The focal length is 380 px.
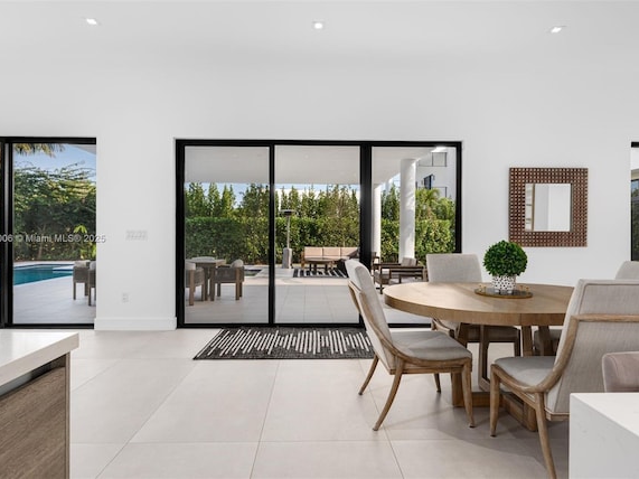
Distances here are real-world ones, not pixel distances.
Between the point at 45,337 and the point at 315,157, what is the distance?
3867mm

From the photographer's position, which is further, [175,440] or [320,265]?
[320,265]

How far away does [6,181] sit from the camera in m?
4.47

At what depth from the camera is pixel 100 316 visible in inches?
173

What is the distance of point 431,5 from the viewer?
3.13 metres

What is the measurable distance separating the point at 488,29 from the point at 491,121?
121cm

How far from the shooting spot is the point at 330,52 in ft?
12.9

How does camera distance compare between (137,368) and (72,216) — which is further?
(72,216)

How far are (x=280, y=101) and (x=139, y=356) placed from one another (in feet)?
10.0

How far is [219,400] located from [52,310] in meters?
3.19

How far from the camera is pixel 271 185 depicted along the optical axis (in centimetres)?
457

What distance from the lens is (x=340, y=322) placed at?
461 cm

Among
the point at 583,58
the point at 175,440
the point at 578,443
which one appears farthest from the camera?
the point at 583,58

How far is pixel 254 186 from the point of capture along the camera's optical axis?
459 cm

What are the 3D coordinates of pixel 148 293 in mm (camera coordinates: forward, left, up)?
(4413, 1967, -624)

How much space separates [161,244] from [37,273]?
1555mm

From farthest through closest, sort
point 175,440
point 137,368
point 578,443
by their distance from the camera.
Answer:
point 137,368
point 175,440
point 578,443

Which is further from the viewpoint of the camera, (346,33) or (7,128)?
(7,128)

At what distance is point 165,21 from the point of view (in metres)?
3.39

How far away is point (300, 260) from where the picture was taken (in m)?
4.68

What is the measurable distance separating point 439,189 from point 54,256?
4.65m

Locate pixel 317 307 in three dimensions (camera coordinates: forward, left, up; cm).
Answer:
(485, 3, -86)

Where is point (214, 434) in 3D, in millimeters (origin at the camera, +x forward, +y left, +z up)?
(2194, 601, -1116)
